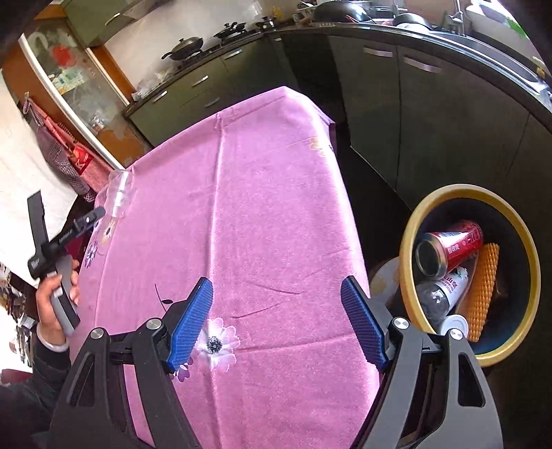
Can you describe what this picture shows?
A kitchen with a cloth-covered table, a bin holding a can and other items, dark green cabinets, and a person's hand holding a second gripper at the left.

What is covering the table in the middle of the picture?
A pink tablecloth

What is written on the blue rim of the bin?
The bin's rim is yellow, not blue, and no writing can be seen on it.

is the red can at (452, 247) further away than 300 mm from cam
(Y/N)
N

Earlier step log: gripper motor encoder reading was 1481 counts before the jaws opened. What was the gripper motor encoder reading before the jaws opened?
The encoder reading was 1481 counts.

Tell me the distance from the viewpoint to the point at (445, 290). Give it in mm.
192 mm

